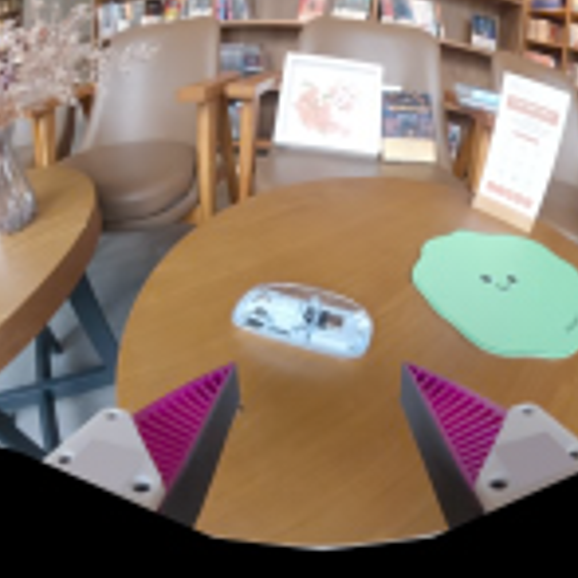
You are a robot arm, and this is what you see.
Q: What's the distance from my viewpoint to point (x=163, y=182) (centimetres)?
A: It's about 73.3 centimetres away.
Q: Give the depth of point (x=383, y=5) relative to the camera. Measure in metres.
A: It's about 1.278 metres away.
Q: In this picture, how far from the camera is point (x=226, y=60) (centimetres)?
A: Roughly 159.4 centimetres.
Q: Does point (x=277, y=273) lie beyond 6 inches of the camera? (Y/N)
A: Y
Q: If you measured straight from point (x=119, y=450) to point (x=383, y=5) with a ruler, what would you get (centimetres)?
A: Around 198.0 centimetres.
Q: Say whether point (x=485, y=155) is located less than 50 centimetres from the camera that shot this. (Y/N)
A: N
